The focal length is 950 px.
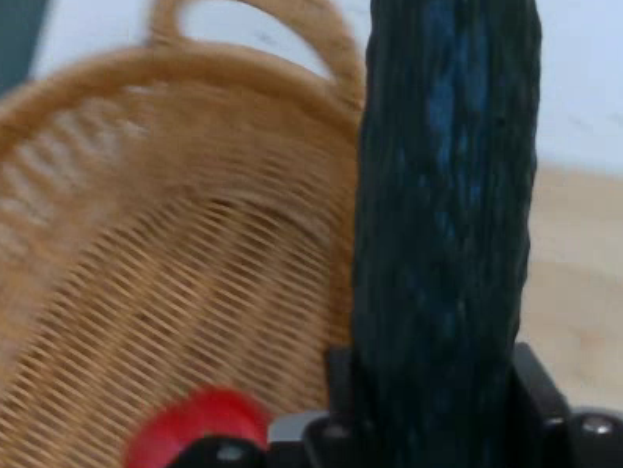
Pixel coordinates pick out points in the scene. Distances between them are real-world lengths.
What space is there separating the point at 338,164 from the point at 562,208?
0.342ft

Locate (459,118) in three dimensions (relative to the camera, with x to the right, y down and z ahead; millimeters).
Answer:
(22, -17, 144)

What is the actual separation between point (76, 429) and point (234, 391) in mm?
79

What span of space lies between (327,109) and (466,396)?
0.899 feet

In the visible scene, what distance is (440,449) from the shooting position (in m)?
0.160

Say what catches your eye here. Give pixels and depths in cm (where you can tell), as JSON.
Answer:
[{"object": "red tomato", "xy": [190, 434]}, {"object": "cucumber", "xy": [446, 175], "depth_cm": 14.7}]

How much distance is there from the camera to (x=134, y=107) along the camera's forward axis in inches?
17.35

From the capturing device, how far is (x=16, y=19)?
2.344 feet

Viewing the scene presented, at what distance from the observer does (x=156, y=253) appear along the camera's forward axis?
461 millimetres

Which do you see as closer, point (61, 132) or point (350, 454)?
point (350, 454)

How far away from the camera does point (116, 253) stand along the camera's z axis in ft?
1.511

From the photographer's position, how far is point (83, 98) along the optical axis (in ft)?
1.417

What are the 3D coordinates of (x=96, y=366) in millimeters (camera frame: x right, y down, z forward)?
(-104, 64, 453)

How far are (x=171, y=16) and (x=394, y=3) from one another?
306 millimetres

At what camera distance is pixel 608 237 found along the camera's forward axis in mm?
434

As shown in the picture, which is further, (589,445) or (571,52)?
(571,52)

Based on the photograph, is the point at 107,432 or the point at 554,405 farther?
the point at 107,432

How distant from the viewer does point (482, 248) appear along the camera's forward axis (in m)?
0.151
